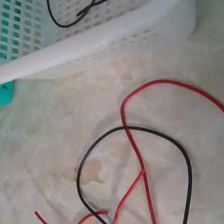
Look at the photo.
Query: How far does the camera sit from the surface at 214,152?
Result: 0.239m
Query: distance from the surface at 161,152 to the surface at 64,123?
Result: 0.133m
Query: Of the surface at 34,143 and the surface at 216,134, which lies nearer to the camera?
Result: The surface at 216,134
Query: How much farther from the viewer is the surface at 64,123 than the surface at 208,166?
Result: 0.110m
